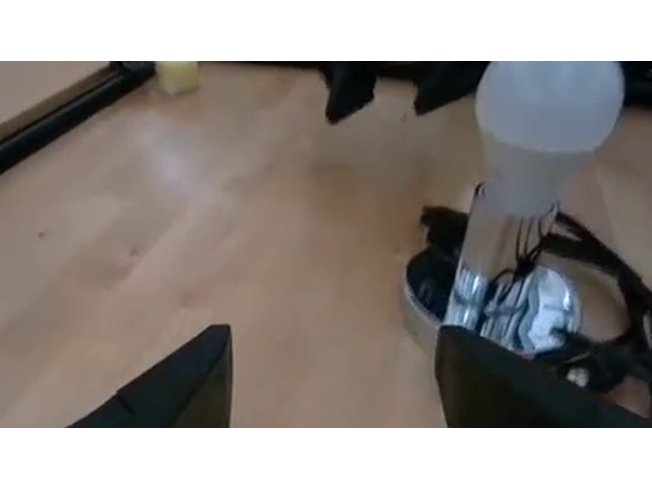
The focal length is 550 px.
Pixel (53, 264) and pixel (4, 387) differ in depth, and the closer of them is pixel (4, 387).
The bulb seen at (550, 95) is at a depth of 24.6 cm.
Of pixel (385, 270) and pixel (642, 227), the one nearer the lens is pixel (385, 270).
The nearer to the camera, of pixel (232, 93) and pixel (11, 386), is pixel (11, 386).
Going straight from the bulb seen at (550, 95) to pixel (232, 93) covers 41.3 cm.
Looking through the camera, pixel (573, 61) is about 24.6 cm away.
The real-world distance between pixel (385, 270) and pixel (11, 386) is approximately 23.3 cm.
